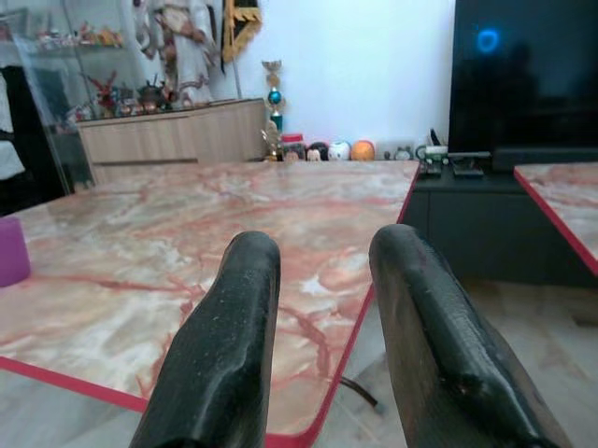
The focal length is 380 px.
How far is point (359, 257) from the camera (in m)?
0.495
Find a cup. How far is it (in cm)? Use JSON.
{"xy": [15, 268], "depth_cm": 51.4}
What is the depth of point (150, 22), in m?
1.586
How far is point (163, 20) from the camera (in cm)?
155.9
